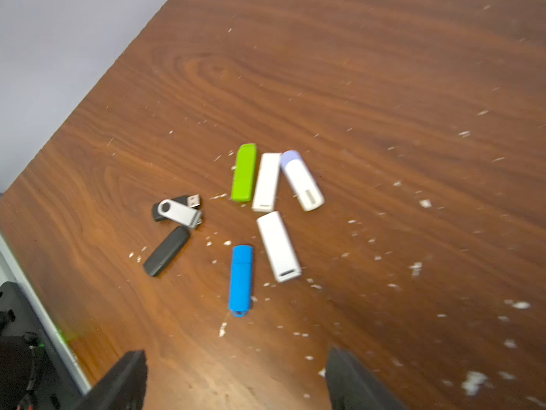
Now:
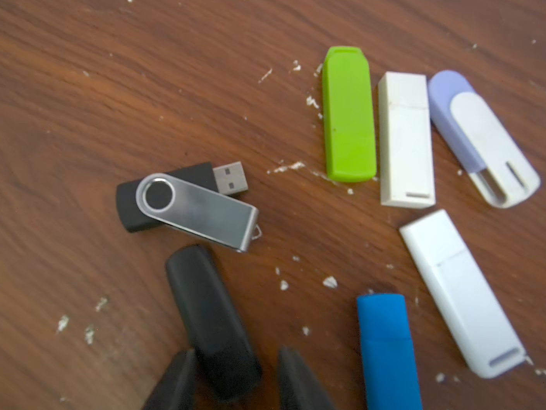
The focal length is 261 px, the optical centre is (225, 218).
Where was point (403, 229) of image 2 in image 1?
[259, 221]
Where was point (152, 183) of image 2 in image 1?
[164, 203]
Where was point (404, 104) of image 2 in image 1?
[267, 167]
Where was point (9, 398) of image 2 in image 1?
[113, 277]
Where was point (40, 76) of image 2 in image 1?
[135, 166]
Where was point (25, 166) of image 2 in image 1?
[127, 199]
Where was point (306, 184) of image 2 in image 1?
[225, 203]
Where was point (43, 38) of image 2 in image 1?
[138, 151]
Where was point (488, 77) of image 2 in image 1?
[321, 149]
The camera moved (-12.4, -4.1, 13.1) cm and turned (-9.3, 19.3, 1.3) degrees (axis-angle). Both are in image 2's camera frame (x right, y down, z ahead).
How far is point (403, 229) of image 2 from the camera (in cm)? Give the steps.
Same point in image 1: (259, 221)
Lens distortion: small
Corrected for the turn = (259, 221) rotated by (9.3, -19.3, -1.3) degrees = (169, 178)
Disparity in x = 169 - 403 = -234 px
Pixels from centre = 169 - 225 = -56 px
Depth = (focal length · move right - pixels from centre · move ahead) / disparity = (261 · (-12.4) - (-56) · 13.1) / (-234) = (-3236.4 - (-733.6)) / (-234) = -2502.8 / (-234) = 10.7 cm
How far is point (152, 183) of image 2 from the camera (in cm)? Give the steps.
Same point in image 1: (164, 203)
Lens distortion: small
Corrected for the turn = (164, 203) rotated by (9.3, -19.3, -1.3) degrees = (55, 156)
Disparity in x = 55 - 152 = -97 px
Pixels from centre = 55 - 225 = -170 px
Depth = (focal length · move right - pixels from centre · move ahead) / disparity = (261 · (-12.4) - (-170) · 13.1) / (-97) = (-3236.4 - (-2227)) / (-97) = -1009.4 / (-97) = 10.4 cm
